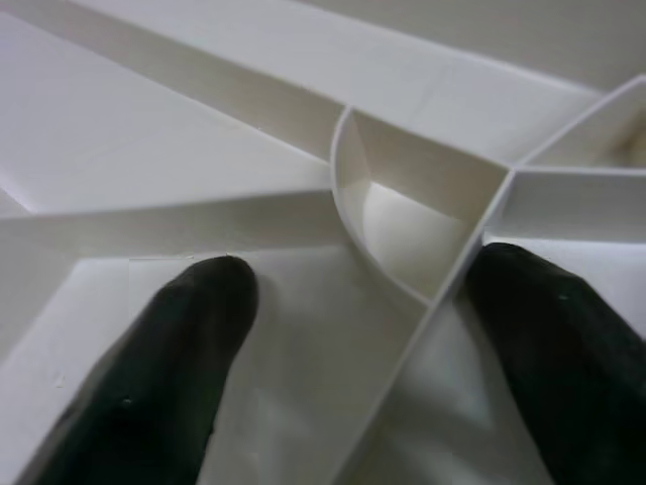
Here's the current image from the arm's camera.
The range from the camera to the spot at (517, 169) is 87 millimetres.
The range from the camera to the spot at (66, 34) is 213 millimetres.
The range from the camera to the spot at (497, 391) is 89 millimetres.
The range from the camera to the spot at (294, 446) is 93 millimetres.
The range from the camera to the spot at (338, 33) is 153 millimetres.
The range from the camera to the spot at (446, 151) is 104 millimetres.
